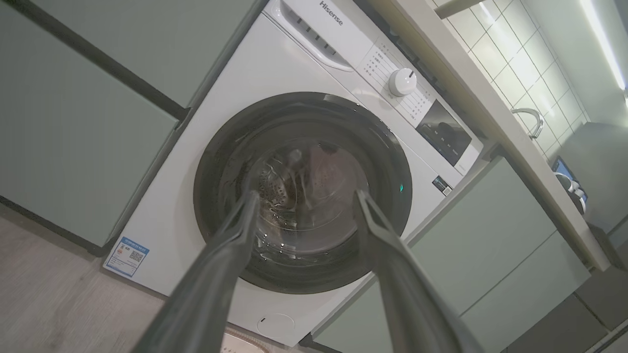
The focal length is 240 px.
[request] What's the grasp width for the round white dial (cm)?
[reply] Somewhere near 6.3 centimeters.
